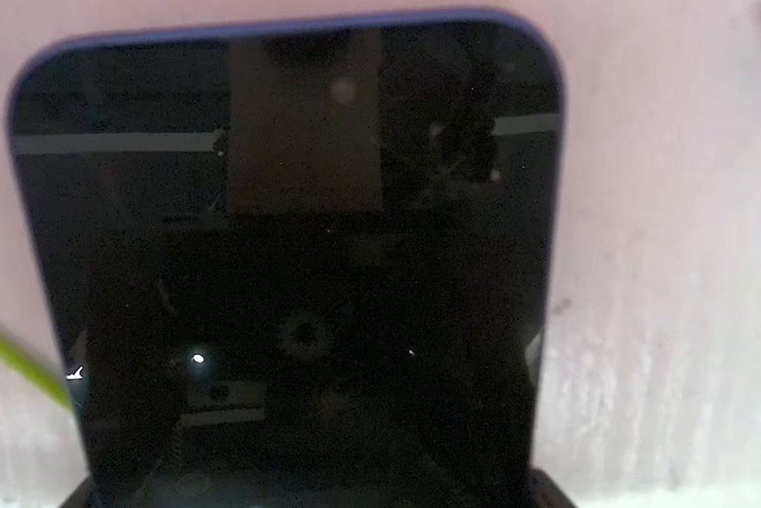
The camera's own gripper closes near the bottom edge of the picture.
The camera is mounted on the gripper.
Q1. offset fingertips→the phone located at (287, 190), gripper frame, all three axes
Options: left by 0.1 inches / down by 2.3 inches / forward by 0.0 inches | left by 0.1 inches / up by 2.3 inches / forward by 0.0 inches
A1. left by 0.1 inches / up by 2.3 inches / forward by 0.0 inches

